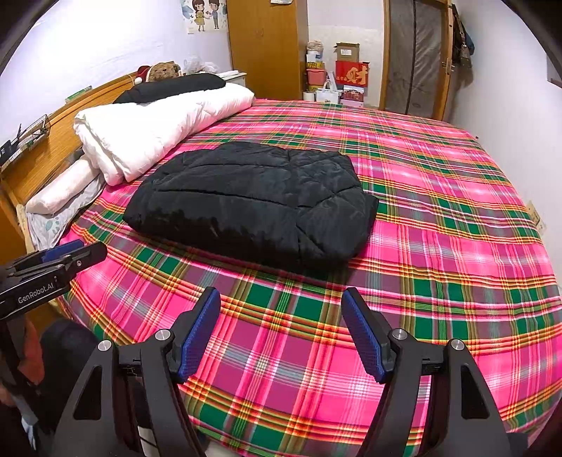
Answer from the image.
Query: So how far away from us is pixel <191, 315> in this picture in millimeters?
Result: 89
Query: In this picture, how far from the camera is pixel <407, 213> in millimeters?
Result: 423
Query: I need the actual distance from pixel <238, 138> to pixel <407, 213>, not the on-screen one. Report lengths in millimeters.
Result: 651
